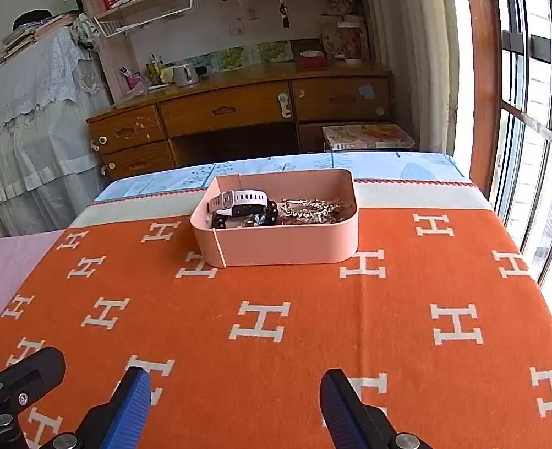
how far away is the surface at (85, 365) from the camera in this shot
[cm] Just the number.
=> 26.1
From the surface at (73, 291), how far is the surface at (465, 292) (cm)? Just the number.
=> 44.0
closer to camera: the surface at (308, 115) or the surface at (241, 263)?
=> surface at (241, 263)
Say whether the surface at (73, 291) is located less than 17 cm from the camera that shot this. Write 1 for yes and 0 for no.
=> 0
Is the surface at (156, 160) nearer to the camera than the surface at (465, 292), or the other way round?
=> surface at (465, 292)
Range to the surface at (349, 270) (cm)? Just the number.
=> 32.4
